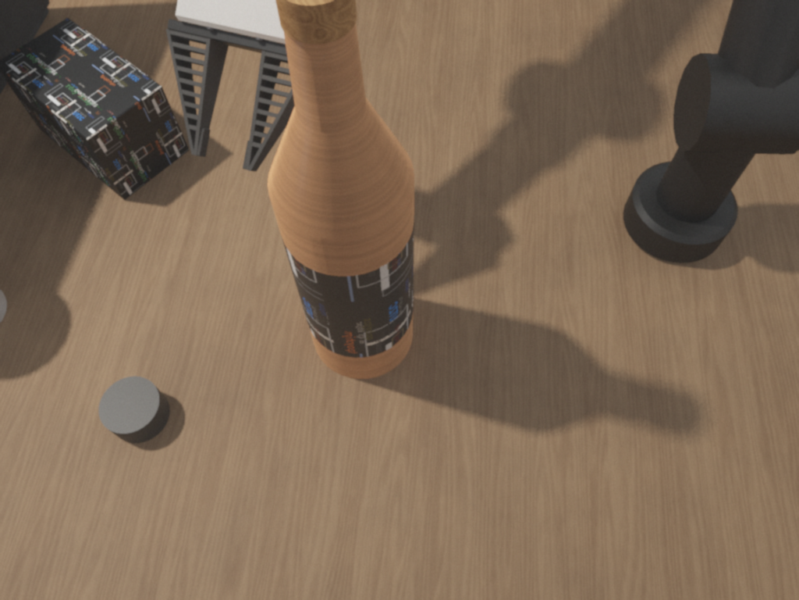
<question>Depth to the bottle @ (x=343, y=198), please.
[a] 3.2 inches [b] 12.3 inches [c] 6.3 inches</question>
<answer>b</answer>
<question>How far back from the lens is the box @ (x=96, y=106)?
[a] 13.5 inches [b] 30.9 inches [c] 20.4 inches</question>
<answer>c</answer>
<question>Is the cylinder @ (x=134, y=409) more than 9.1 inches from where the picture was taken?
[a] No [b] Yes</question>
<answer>b</answer>
